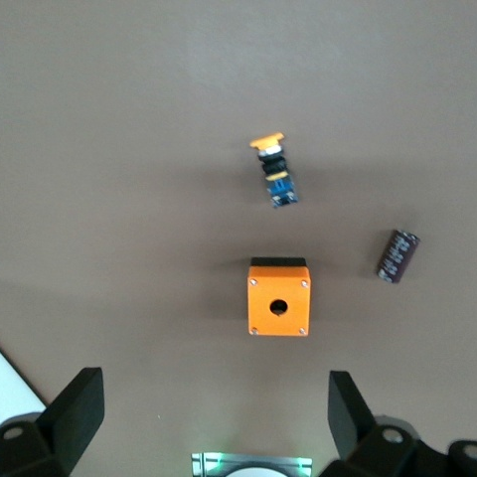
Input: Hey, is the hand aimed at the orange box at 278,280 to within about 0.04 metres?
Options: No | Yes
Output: No
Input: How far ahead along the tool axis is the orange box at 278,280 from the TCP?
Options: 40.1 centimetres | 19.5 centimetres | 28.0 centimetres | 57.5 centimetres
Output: 28.0 centimetres
